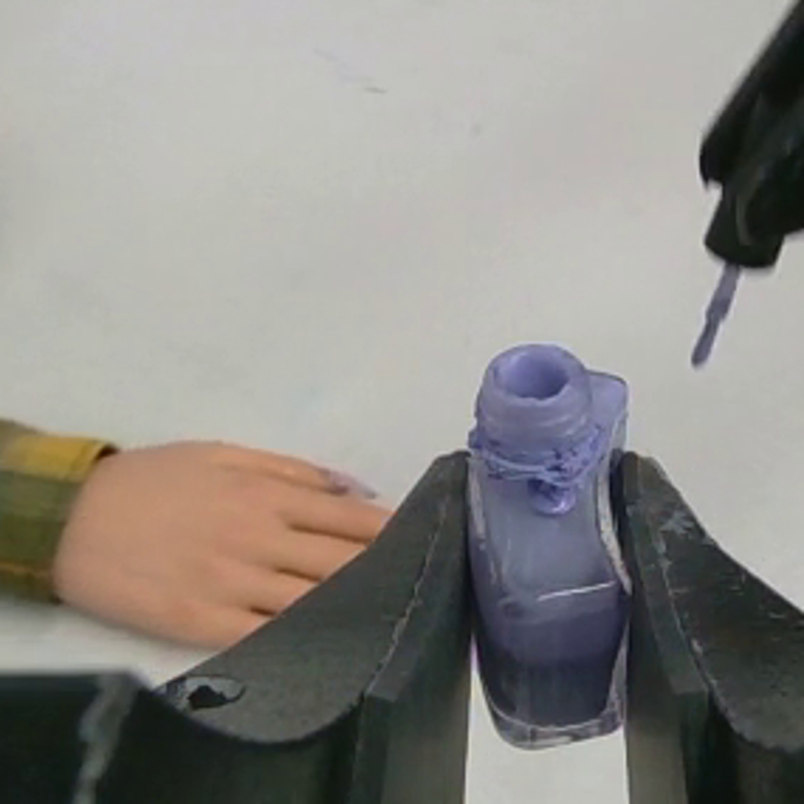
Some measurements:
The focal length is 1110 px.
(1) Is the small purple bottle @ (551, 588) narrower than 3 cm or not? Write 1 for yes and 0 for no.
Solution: 1
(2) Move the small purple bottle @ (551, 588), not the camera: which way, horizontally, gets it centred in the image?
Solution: left
